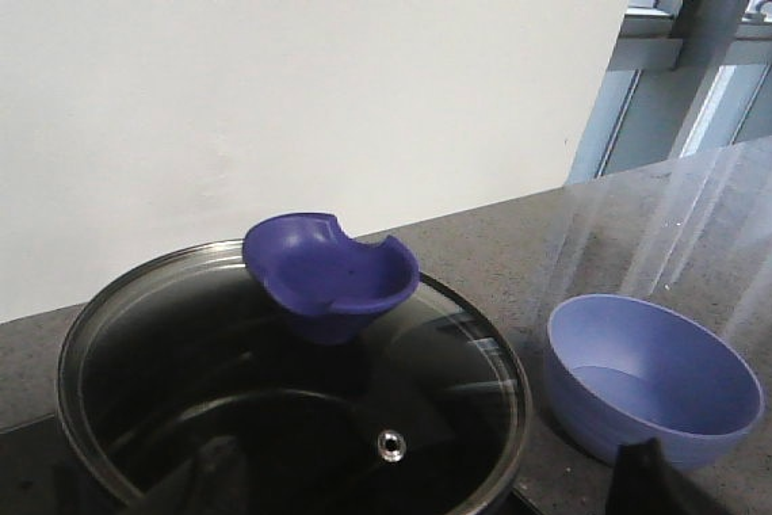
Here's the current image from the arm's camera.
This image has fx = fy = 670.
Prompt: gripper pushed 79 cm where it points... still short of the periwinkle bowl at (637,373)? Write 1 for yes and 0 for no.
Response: 0

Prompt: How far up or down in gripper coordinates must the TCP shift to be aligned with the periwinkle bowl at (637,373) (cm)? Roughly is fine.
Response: 16 down

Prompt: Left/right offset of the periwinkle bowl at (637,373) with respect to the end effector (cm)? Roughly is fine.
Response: 16 to the right

